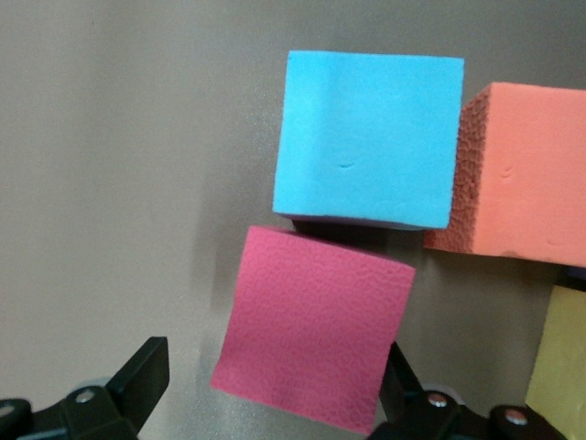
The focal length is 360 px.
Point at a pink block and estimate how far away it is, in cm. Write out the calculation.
Location: (318, 311)
Edge pixels: (288, 410), (333, 245)
Span in pixels = sqrt((333 - 288)^2 + (410 - 245)^2) = 171 px
True span: about 6.0 cm
Depth = focal length * true span / span in pixels = 360 * 6.0 / 171 = 12.6 cm
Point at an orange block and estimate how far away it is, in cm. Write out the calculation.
Location: (519, 185)
Edge pixels: (504, 256), (524, 84)
Span in pixels = sqrt((524 - 504)^2 + (256 - 84)^2) = 173 px
True span: about 5.8 cm
Depth = focal length * true span / span in pixels = 360 * 5.8 / 173 = 12.1 cm
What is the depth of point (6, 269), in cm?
19.8
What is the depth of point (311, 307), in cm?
12.3
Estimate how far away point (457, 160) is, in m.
0.14
